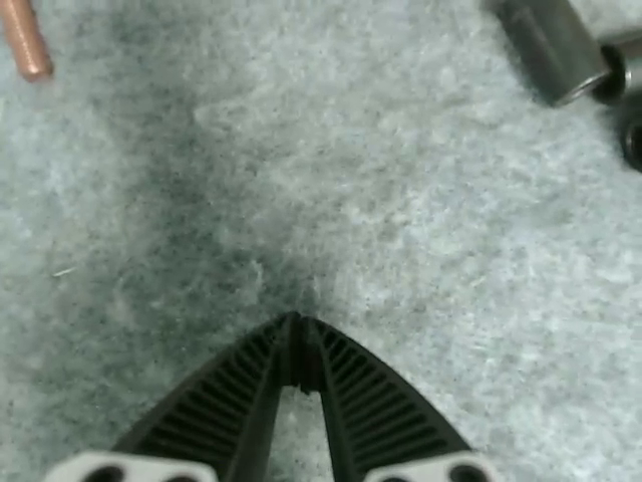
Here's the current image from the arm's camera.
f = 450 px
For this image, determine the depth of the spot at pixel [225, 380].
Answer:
0.097 metres.
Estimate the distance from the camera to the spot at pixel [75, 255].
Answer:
0.136 metres.
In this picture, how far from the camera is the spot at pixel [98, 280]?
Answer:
0.135 metres.
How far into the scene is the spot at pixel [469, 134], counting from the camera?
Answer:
0.138 metres.
